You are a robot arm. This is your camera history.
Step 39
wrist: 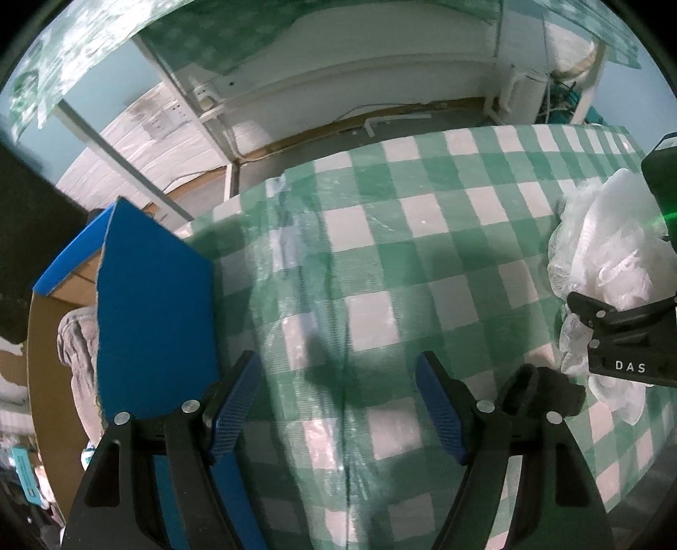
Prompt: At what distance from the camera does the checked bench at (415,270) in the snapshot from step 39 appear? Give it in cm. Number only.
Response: 17.0

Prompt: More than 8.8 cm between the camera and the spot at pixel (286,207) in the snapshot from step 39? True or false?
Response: true

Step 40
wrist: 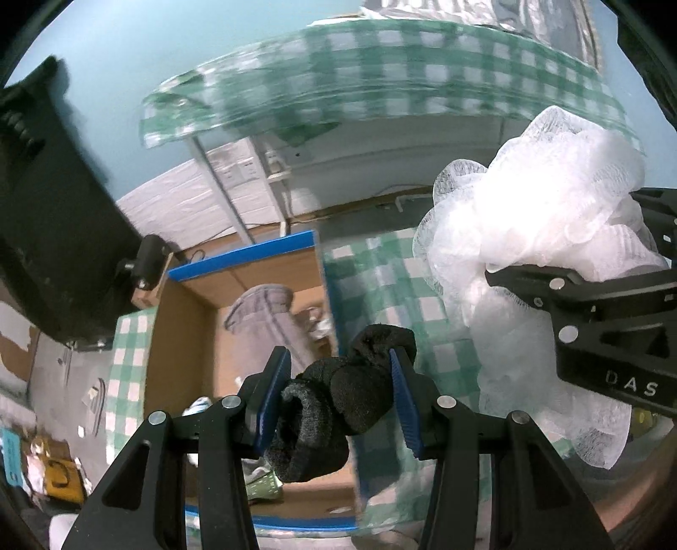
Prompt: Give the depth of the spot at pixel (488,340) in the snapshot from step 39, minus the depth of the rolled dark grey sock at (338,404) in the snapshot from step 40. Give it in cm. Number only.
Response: 6.3

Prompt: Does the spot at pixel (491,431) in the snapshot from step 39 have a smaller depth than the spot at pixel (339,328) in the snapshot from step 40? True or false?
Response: true

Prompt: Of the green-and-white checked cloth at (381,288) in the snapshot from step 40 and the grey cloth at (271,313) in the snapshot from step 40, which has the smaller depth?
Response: grey cloth

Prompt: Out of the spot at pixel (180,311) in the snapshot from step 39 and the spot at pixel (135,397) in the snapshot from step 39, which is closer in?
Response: spot at pixel (135,397) in the snapshot from step 39

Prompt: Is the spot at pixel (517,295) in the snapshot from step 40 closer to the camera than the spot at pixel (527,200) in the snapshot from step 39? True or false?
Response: true

